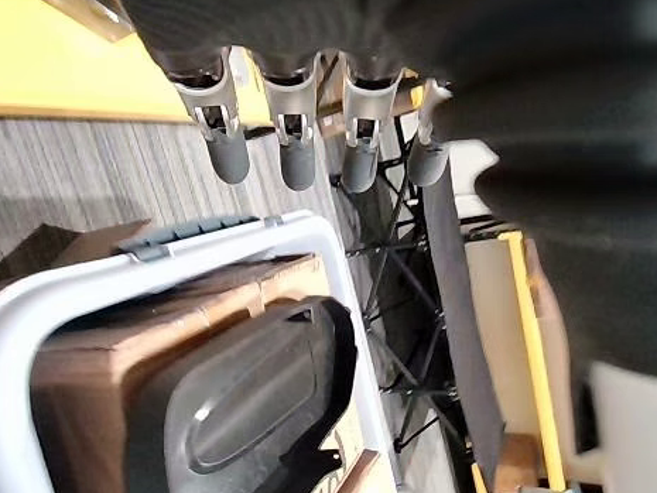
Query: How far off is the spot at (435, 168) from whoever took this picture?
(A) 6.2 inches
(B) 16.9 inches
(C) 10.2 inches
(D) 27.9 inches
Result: A
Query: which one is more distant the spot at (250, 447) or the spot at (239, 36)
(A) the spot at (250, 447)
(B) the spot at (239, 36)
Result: A
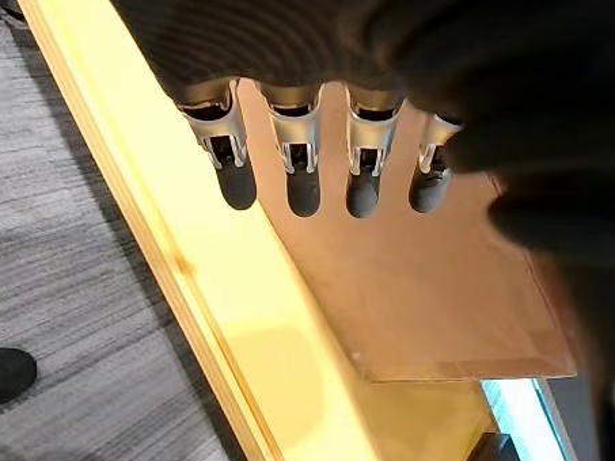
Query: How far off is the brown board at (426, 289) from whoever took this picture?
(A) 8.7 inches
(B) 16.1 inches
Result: B
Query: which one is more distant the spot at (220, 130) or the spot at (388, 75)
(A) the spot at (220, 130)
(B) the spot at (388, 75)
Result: A
